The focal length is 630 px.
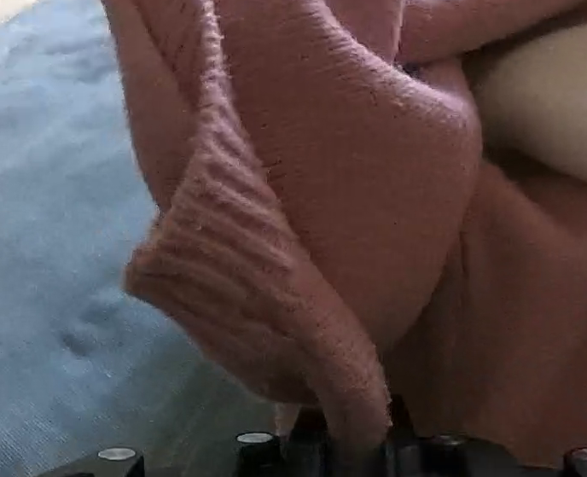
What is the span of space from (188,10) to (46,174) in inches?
14.99

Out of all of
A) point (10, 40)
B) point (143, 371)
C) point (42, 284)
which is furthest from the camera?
point (10, 40)

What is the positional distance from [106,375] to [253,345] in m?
0.188

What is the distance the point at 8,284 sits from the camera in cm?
34.5

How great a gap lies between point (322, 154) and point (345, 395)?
0.038 metres

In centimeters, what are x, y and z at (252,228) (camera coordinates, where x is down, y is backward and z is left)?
(-0.1, -9.1, 0.6)

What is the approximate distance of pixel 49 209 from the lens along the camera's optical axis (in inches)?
15.71

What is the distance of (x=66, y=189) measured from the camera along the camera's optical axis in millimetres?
414

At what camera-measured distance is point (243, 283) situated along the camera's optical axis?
0.092 meters

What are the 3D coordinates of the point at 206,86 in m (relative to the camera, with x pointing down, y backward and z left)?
(-0.023, -0.095, 0.013)

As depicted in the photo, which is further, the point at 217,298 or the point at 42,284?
the point at 42,284

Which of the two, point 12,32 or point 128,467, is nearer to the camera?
point 128,467

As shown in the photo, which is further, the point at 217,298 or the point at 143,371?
the point at 143,371

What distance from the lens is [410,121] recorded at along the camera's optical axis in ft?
0.326

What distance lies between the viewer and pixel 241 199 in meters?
0.091

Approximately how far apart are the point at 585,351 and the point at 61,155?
424 millimetres

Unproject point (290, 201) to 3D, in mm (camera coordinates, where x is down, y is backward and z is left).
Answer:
(-6, -98, 0)

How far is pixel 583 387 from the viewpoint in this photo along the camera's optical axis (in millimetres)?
125

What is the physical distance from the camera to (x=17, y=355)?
291 mm

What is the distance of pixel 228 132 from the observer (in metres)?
0.093

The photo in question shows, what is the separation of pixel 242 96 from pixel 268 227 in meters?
0.022

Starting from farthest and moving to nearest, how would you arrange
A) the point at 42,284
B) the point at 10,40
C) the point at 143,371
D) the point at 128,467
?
1. the point at 10,40
2. the point at 42,284
3. the point at 143,371
4. the point at 128,467

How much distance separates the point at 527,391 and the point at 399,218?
0.055 meters
